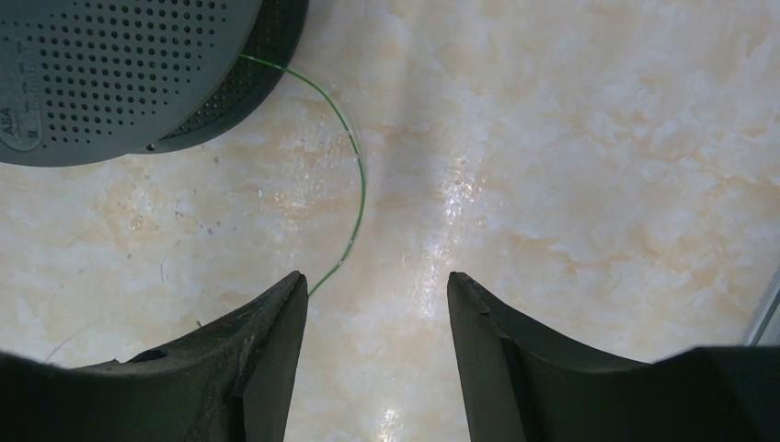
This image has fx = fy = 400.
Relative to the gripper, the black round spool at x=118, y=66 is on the left.
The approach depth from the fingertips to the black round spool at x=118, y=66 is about 6.4 cm.
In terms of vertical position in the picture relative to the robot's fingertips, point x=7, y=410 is further down.
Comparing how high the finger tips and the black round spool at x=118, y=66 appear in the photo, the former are lower.
